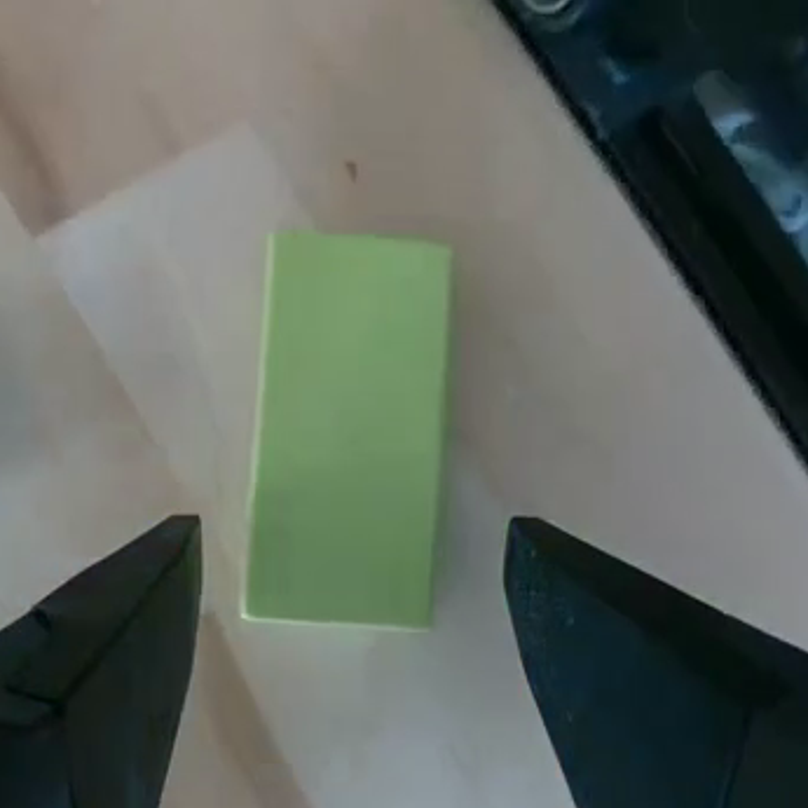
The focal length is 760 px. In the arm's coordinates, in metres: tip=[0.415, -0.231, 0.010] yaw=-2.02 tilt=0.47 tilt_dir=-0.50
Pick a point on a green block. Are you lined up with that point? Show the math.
Green block: at (347, 474)
Where the gripper would land: (365, 555)
Offset right in the picture ~ -0.003 m
Offset up in the picture ~ 0.012 m
Picture right, in the arm's axes = (cos(yaw), sin(yaw)) = (cos(-2.02), sin(-2.02)) = (-0.434, -0.901)
Picture up, in the arm's axes = (-sin(yaw), cos(yaw)) = (0.901, -0.434)
Move = offset right * picture right + offset up * picture up = -0.003 * (-0.434, -0.901) + 0.012 * (0.901, -0.434) = (0.012, -0.003) m
New position = tip + move = (0.415, -0.231) + (0.012, -0.003) = (0.427, -0.234) m
Length of the move = sqrt(0.012**2 + (-0.003)**2) = 0.012 m
Lined up (within 0.02 m)? 0.012 < 0.02, so yes
